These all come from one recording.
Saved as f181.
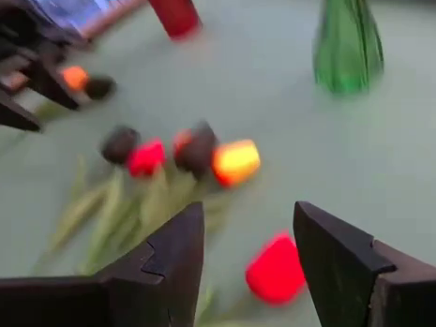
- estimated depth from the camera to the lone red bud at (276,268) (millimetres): 195
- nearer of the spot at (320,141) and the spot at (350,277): spot at (350,277)
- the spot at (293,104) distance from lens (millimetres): 310
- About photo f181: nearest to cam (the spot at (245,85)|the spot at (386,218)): spot at (386,218)
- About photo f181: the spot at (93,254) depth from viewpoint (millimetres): 279
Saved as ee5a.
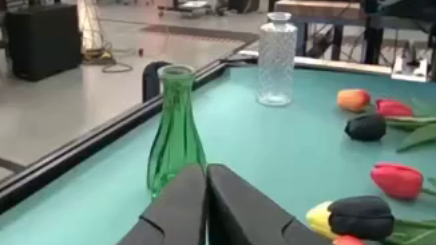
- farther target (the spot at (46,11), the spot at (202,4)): spot at (202,4)
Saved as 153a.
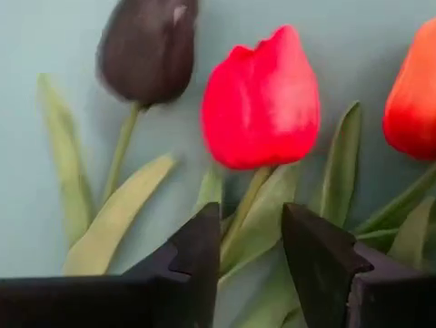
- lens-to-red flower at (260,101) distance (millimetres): 87
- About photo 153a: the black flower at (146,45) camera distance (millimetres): 100
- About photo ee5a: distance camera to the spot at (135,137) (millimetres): 548
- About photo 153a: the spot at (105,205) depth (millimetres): 131
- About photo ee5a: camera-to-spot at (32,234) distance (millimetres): 363
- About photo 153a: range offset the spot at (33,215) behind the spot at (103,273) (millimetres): 37
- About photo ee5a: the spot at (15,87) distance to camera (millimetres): 3310
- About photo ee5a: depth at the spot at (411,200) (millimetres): 437
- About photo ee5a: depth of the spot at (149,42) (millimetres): 4656
